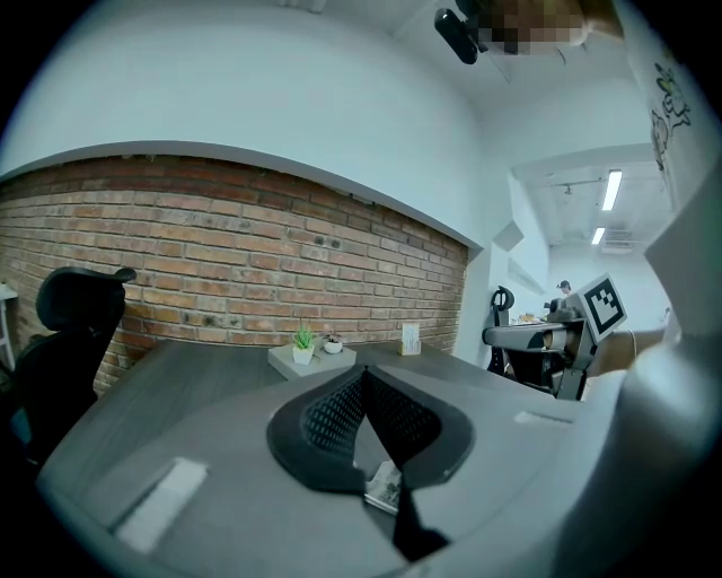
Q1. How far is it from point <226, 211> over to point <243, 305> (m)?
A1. 0.342 meters

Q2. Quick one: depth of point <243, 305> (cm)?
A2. The depth is 54.1 centimeters.

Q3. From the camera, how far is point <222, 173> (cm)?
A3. The depth is 45.3 centimeters.

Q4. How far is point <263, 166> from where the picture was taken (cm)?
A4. Roughly 48.3 centimeters from the viewpoint.

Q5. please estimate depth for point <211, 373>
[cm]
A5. It's roughly 34.4 centimeters from the lens.

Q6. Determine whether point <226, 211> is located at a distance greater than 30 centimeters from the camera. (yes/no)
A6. yes

